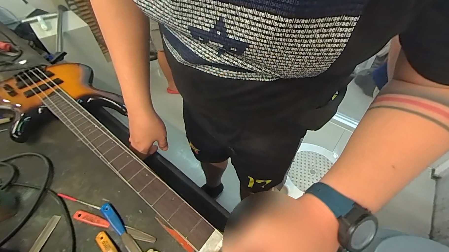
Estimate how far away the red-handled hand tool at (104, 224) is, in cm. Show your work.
Edge pixels: (74, 213), (155, 240)
Real size across the line of sight ≈ 17.6 cm
Size in pixels = √((155 − 74)² + (240 − 213)²) = 85 px
Focal length ≈ 190 px
Distance from the camera = focal length × real size ÷ size in pixels = 190 × 17.6 ÷ 85 = 39.3 cm
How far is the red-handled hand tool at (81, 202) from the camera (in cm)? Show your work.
Edge pixels: (57, 194), (100, 208)
Real size across the line of sight ≈ 10.3 cm
Size in pixels = √((100 − 57)² + (208 − 194)²) = 45 px
Distance from the camera = focal length × real size ÷ size in pixels = 190 × 10.3 ÷ 45 = 43.5 cm
